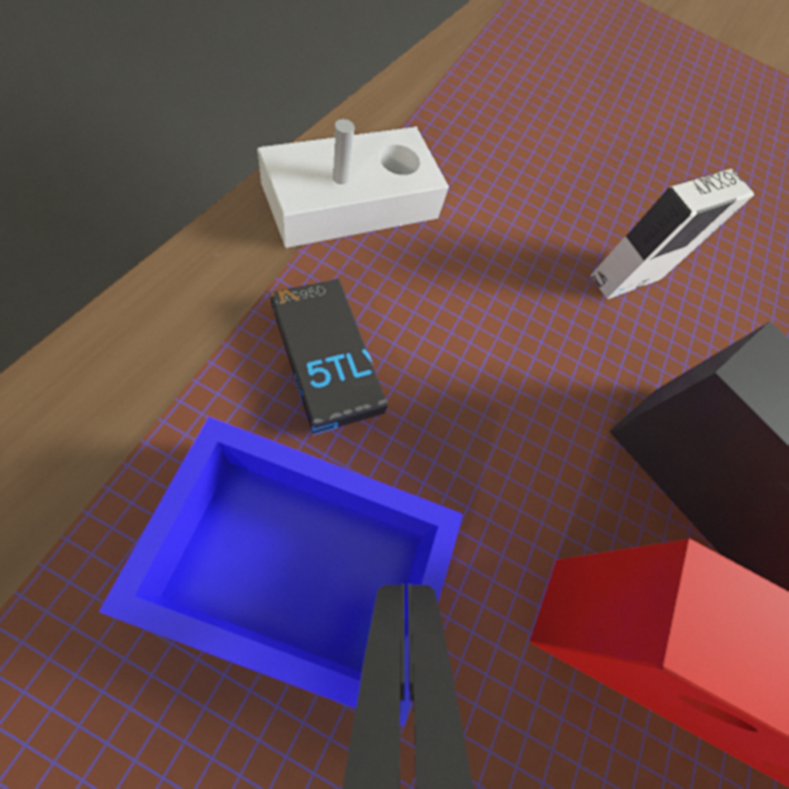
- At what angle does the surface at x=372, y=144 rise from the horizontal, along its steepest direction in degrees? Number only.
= 1
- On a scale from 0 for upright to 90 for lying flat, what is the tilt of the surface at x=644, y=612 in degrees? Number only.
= 0
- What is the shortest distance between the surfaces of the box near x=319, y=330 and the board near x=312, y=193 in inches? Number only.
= 1.0
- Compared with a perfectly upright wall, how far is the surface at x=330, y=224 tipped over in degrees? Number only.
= 0
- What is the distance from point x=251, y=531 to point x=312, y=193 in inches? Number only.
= 4.8
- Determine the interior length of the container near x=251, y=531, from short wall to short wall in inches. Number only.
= 2.5
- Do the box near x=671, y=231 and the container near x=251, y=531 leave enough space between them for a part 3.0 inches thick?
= yes
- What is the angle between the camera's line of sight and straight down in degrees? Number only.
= 25
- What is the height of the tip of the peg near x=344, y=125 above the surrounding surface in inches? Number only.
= 0.9
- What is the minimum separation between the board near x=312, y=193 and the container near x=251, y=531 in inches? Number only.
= 3.3
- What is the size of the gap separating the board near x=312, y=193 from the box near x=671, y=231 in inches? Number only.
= 2.8
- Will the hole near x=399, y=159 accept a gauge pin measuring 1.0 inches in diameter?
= no
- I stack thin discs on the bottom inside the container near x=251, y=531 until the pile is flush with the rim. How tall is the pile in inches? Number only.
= 0.9
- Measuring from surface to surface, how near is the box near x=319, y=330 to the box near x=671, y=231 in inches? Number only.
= 4.3
